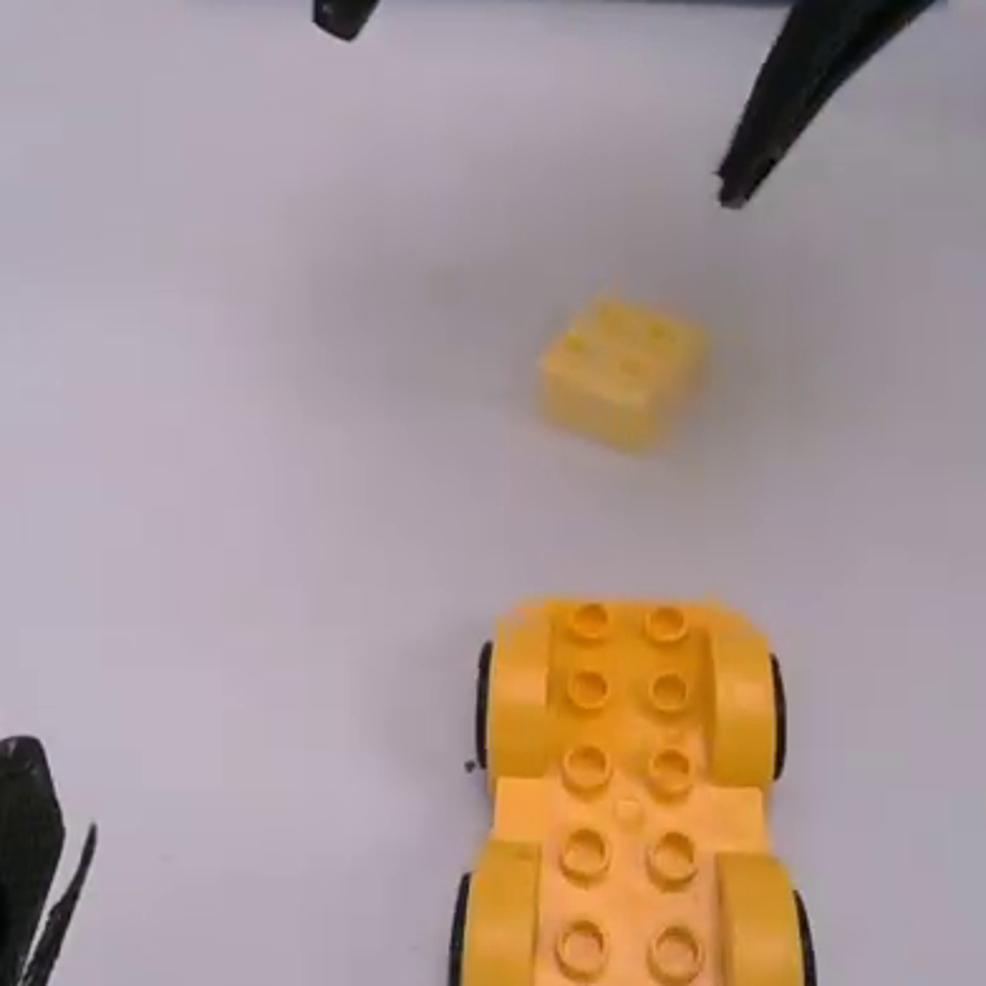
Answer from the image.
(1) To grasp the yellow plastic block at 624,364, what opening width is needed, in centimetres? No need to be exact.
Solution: 4 centimetres
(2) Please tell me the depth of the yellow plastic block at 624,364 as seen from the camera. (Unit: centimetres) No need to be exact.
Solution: 26 centimetres
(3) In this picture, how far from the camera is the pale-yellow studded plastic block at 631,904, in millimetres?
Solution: 171 millimetres
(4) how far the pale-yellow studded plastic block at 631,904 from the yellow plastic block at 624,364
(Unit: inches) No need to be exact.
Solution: 5 inches
